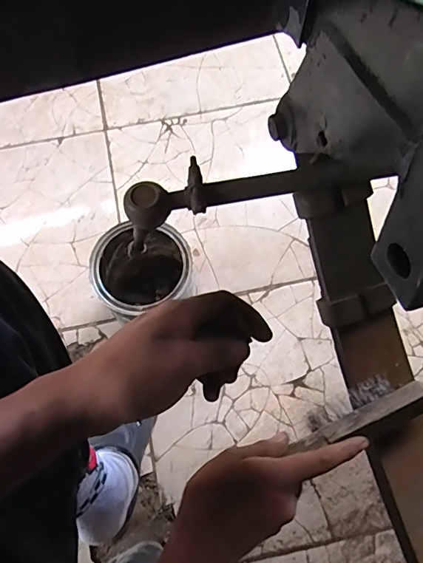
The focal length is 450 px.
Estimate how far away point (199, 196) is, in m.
0.415
